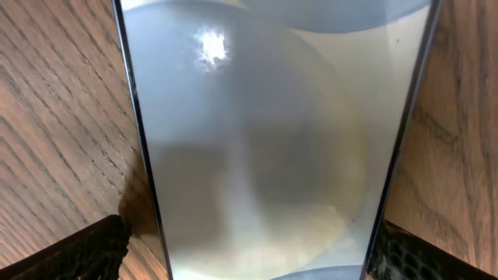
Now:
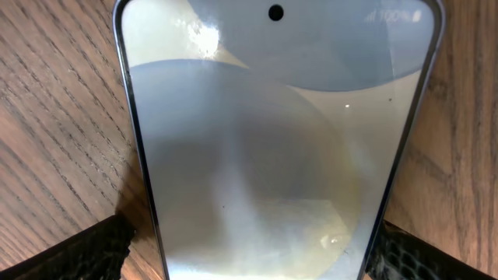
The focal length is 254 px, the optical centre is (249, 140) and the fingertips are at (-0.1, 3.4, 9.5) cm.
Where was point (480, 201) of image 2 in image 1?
[491, 167]
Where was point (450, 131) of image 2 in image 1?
[455, 84]
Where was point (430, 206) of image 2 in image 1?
[437, 172]
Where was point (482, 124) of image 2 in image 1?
[488, 76]
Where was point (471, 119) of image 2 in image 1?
[476, 70]
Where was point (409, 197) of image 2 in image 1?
[414, 162]
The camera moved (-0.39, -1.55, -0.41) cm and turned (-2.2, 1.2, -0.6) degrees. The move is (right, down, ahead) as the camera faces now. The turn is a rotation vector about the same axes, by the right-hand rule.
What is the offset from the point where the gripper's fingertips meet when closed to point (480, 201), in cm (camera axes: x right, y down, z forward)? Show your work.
Same point in image 1: (491, 167)
Lens distortion: small
With the camera's turn undone = (491, 167) rotated by (2.2, -1.2, 0.6) degrees = (480, 159)
Disparity in y = 159 − 201 = -42 px
Pixels from centre = 159 − 140 = 19 px
Depth = (focal length × move down − pixels from centre × move ahead) ÷ disparity = (254 × (-1.55) − 19 × (-0.41)) ÷ (-42) = (-393.7 − (-7.79)) ÷ (-42) = -385.91 ÷ (-42) = 9.2 cm
Right of the camera = (x − centre x) × depth ÷ focal length = (480 − 249) × 9.2 ÷ 254 = 8.4 cm
Down from the camera = (y − centre y) × depth ÷ focal length = (201 − 140) × 9.2 ÷ 254 = 2.2 cm
Offset = (right, down, depth) − fingertips = (8.4, 2.2, 9.2) − (-0.1, 3.4, 9.5) = (8.5, -1.2, -0.3) cm
Between the fingers? no
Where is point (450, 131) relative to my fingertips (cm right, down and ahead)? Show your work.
Same point in image 1: (455, 84)
Lens distortion: small
With the camera's turn undone = (455, 84) rotated by (2.2, -1.2, 0.6) degrees = (449, 77)
Disparity in y = 77 − 131 = -54 px
Pixels from centre = 77 − 140 = -63 px
Depth = (focal length × move down − pixels from centre × move ahead) ÷ disparity = (254 × (-1.55) − (-63) × (-0.41)) ÷ (-54) = (-393.7 − 25.83) ÷ (-54) = -419.53 ÷ (-54) = 7.8 cm
Right of the camera = (x − centre x) × depth ÷ focal length = (450 − 249) × 7.8 ÷ 254 = 6.2 cm
Down from the camera = (y − centre y) × depth ÷ focal length = (131 − 140) × 7.8 ÷ 254 = -0.3 cm
Offset = (right, down, depth) − fingertips = (6.2, -0.3, 7.8) − (-0.1, 3.4, 9.5) = (6.3, -3.7, -1.7) cm
Between the fingers? no
